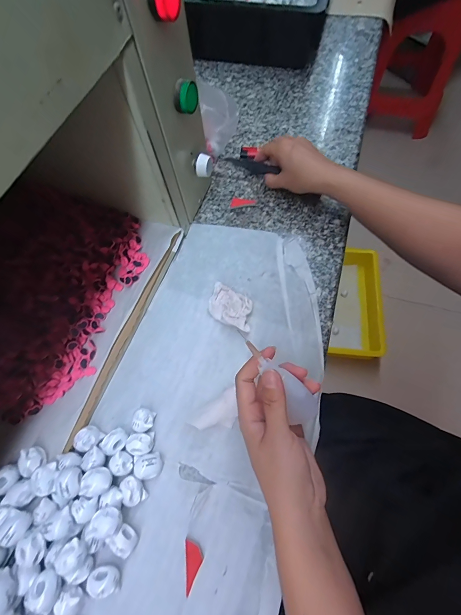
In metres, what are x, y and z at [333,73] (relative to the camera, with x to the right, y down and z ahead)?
(0.195, -0.443, 0.562)

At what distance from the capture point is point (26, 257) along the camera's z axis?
14.49 inches

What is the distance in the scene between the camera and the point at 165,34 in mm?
250

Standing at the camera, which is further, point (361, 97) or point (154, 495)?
point (361, 97)

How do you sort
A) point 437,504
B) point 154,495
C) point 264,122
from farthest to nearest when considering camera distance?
point 264,122
point 154,495
point 437,504

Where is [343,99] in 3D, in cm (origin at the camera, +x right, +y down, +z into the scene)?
(20.2, -37.1, 53.0)

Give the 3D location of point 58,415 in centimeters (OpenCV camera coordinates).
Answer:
(-17.8, 11.2, 30.7)

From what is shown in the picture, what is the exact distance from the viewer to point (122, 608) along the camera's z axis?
25.4 cm

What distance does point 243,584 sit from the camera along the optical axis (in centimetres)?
25.5

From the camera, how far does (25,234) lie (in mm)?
382

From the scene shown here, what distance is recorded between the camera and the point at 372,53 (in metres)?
0.597

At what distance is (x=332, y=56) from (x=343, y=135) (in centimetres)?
23.7

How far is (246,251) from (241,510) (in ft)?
0.942

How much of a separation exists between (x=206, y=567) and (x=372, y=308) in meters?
1.009

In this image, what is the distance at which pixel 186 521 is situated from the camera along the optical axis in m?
0.273

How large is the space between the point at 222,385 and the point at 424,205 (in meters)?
0.303

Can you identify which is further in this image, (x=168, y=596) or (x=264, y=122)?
(x=264, y=122)

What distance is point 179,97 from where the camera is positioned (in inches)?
11.55

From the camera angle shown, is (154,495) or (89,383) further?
(89,383)

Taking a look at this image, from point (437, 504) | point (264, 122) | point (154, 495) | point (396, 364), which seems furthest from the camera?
point (396, 364)

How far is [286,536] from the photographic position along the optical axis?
21.3 centimetres

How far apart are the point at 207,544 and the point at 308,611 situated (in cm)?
9.8

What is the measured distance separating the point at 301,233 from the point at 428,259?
0.507ft
